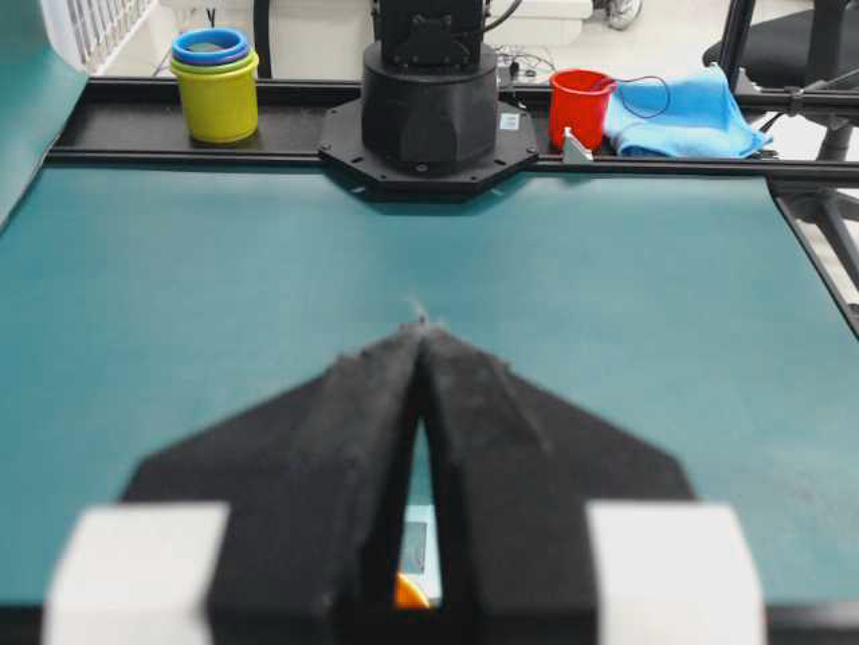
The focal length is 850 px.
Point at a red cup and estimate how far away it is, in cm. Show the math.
Location: (580, 106)
Edge pixels: (551, 108), (606, 110)
Span in the image = √((606 − 551)² + (110 − 108)²) = 55 px
Actual span ≈ 5.6 cm
Depth = focal length × actual span ÷ span in the image = 850 × 5.6 ÷ 55 = 86.5 cm
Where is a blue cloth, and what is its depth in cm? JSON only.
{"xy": [671, 113], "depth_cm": 93.2}
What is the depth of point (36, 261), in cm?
70.0
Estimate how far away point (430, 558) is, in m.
0.438
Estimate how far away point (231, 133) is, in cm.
89.5
